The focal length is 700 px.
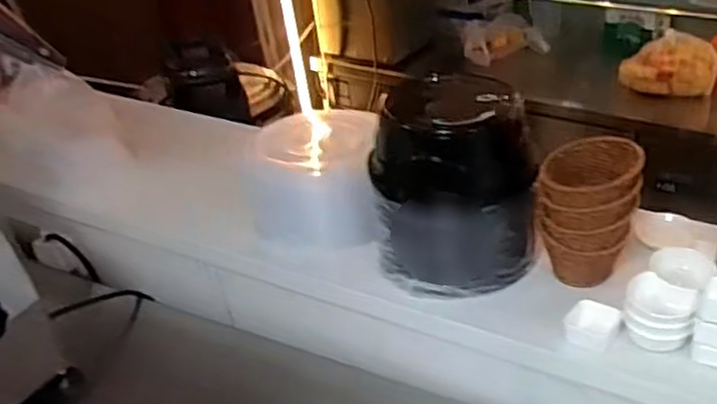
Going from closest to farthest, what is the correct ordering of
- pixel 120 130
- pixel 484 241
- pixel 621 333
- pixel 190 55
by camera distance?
pixel 621 333
pixel 484 241
pixel 120 130
pixel 190 55

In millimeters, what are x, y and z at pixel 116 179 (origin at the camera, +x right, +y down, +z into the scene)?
(-486, -38, 1610)

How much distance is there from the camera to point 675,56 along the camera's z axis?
2.373 meters

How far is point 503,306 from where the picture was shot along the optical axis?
976mm

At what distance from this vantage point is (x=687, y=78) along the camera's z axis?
2375mm

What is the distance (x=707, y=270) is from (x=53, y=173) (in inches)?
52.61

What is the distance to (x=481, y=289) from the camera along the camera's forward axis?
3.185 ft

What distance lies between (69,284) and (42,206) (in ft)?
0.697

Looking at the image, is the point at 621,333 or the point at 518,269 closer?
the point at 621,333

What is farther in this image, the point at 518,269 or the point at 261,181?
the point at 261,181

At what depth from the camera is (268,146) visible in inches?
44.51

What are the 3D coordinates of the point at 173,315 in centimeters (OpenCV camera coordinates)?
(-35.0, 23.0, 145.9)

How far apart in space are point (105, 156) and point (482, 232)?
3.093ft

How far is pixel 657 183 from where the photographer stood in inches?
94.87

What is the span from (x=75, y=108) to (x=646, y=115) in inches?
74.76

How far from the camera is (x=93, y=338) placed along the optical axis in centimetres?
130.9

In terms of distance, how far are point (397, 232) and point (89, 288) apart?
31.30 inches

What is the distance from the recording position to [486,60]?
280.0cm

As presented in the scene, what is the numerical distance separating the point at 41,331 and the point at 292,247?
14.69 inches

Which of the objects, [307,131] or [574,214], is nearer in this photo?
[574,214]

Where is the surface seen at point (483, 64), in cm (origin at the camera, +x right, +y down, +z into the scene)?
(50.8, -53.7, 279.0)

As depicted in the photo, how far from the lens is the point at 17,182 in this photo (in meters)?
1.611

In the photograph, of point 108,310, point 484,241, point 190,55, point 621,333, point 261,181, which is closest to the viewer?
point 621,333
